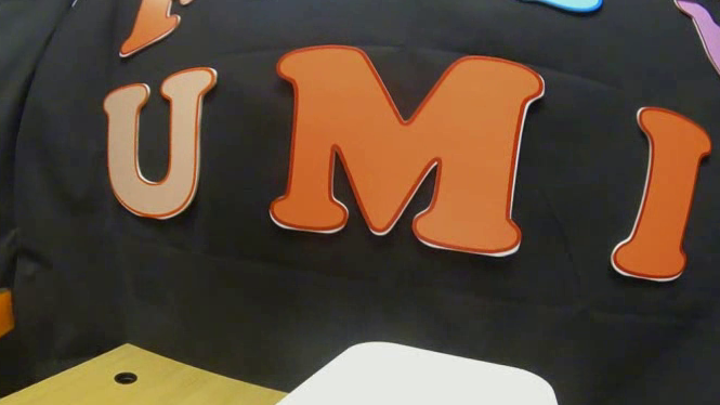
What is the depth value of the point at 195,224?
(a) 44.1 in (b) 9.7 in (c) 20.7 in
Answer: (c)
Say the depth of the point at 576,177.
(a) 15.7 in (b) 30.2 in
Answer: (a)
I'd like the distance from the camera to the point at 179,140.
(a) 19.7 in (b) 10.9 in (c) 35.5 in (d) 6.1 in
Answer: (a)
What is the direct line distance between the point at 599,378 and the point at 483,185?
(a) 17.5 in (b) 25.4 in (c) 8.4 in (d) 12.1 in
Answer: (a)
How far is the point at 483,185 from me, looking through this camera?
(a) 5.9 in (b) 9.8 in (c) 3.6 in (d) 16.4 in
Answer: (d)
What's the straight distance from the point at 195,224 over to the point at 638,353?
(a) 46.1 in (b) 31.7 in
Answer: (b)
